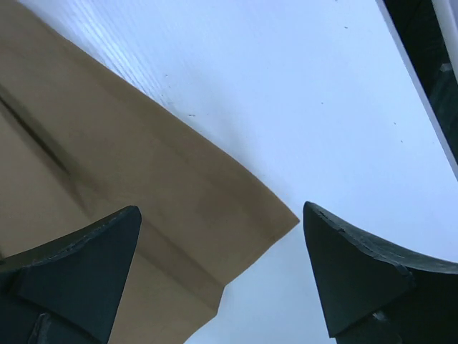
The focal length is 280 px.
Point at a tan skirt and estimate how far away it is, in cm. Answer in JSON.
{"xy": [89, 148], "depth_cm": 22.4}
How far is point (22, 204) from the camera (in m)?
0.220
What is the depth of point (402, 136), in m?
0.269
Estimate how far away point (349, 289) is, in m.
0.091
